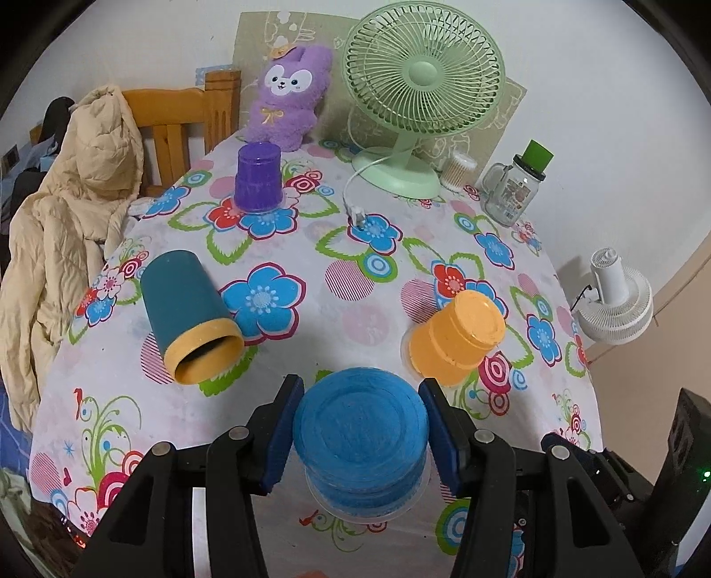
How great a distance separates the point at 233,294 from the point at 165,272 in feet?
0.25

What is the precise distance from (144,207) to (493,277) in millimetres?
737

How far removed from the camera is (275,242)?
0.30m

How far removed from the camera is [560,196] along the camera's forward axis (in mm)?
529

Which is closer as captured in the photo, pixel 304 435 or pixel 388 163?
pixel 304 435

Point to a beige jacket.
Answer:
[66,213]

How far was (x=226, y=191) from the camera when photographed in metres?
0.33

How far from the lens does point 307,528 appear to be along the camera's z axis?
0.15m

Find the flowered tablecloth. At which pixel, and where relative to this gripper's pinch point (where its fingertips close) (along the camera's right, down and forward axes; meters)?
(337, 276), offset (-0.022, -0.071, 0.162)

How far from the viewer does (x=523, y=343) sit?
0.31 meters

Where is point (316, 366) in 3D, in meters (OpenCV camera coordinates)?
(-0.036, 0.048, 0.231)

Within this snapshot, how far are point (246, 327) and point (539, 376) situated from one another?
1.132 ft

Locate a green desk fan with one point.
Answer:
(422, 75)

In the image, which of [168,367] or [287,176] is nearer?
[168,367]

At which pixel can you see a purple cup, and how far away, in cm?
(259, 177), 28.1 cm

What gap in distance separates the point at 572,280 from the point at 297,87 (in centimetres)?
99.9

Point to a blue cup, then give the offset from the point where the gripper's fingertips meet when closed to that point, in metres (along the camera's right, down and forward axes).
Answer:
[361,437], offset (0.001, 0.009, -0.044)

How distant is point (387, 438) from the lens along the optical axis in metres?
0.09

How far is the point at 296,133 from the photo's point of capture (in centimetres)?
41.0

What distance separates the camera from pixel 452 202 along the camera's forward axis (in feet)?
1.53

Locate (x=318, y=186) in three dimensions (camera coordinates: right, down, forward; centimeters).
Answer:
(-6.1, -19.1, 38.7)

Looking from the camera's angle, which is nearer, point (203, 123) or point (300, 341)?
point (300, 341)

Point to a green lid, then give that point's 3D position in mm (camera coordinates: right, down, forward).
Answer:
[537,155], at (327, -281, 359)
